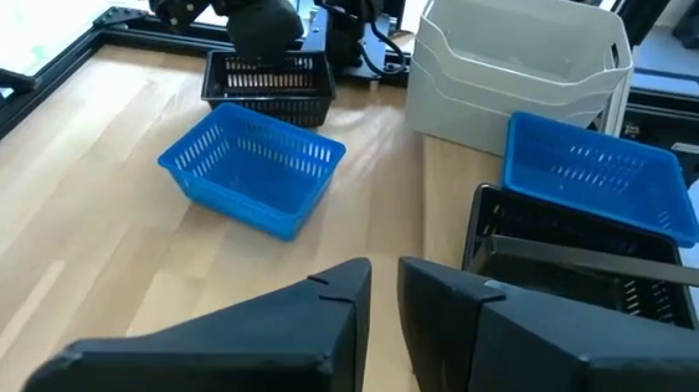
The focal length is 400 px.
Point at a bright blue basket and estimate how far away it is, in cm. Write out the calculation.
Position in the image: (251, 164)
Opposite edges: (227, 214), (268, 116)
Span in pixels = sqrt((268 - 227)**2 + (214 - 116)**2) = 106 px
Real span ~ 12.1 cm
Depth = focal length * real span / span in pixels = 400 * 12.1 / 106 = 45.7 cm
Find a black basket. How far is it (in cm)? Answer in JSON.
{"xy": [303, 83], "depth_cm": 59.2}
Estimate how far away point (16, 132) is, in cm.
49.5
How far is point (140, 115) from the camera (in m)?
0.54
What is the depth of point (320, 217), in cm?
45.1
